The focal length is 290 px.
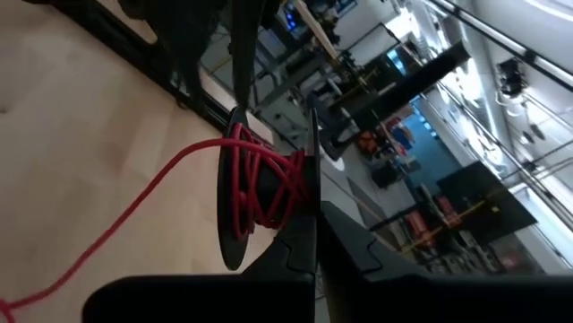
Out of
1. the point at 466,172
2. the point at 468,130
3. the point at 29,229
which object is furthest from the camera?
the point at 468,130

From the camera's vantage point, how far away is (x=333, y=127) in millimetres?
1983

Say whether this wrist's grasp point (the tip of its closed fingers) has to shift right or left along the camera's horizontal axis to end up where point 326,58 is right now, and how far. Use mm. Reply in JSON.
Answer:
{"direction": "right", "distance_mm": 342}

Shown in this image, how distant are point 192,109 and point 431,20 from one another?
5156 mm

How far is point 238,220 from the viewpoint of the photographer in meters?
0.106

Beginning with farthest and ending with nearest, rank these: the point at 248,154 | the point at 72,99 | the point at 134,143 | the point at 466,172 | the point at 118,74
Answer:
1. the point at 466,172
2. the point at 118,74
3. the point at 134,143
4. the point at 72,99
5. the point at 248,154

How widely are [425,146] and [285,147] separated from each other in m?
2.892

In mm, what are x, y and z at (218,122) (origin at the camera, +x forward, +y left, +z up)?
(656, 158, 91)

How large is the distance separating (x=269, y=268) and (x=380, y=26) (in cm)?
514.5

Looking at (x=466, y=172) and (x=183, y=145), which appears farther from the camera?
(x=466, y=172)

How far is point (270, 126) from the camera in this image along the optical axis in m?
3.062

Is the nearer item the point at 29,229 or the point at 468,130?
the point at 29,229

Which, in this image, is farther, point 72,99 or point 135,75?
point 135,75

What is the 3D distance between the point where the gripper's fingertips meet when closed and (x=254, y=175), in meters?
0.027

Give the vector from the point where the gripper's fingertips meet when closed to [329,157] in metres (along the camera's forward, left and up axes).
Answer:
(1.745, -0.244, 0.054)

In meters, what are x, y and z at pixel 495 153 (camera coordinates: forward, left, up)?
(4.524, -3.247, 0.145)

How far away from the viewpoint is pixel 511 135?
14.451 feet

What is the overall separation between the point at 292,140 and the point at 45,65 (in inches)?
116.31

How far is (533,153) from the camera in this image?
4127mm

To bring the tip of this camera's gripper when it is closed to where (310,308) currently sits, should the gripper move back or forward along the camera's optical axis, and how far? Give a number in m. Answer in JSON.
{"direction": "back", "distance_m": 0.074}

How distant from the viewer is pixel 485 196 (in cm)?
221.5

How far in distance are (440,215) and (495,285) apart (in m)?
2.717

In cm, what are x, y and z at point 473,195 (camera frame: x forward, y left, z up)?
(232.4, -148.5, -25.8)

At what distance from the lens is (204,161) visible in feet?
1.837

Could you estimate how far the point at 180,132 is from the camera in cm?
54.5

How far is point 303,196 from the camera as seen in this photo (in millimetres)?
109

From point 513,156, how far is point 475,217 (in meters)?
2.951
